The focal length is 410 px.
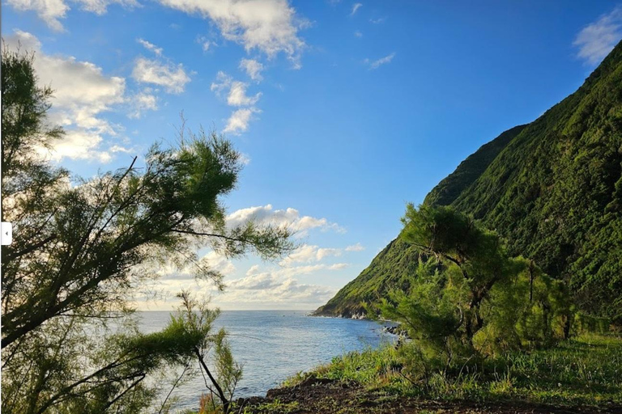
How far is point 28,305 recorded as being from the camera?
3301mm

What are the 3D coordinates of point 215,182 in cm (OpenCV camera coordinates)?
(-126, -32, 538)

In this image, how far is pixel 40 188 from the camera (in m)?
3.74

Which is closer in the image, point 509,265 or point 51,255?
point 51,255

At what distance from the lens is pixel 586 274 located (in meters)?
43.3

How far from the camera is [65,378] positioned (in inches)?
148

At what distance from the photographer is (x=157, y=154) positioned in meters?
4.87

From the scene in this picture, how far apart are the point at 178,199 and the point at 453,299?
797 cm

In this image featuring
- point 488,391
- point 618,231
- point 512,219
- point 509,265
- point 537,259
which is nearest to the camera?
point 488,391

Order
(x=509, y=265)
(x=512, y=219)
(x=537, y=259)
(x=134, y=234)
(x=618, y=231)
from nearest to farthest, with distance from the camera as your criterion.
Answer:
(x=134, y=234) < (x=509, y=265) < (x=618, y=231) < (x=537, y=259) < (x=512, y=219)

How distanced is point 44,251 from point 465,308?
31.5ft

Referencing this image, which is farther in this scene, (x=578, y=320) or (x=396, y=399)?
(x=578, y=320)

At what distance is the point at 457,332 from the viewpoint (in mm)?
10086

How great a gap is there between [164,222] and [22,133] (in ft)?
5.16

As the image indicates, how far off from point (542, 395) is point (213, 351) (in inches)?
245

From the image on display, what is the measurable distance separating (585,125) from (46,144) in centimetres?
8207

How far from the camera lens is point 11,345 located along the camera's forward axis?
3.33 m

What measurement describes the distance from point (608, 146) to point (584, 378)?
2450 inches

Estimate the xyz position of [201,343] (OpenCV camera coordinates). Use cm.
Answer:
(-147, 183, 550)

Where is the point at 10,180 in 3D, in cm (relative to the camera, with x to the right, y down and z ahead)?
(-257, -22, 351)

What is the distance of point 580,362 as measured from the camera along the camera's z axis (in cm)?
1020

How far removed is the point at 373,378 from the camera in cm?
1058

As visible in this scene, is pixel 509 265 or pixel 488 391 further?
pixel 509 265
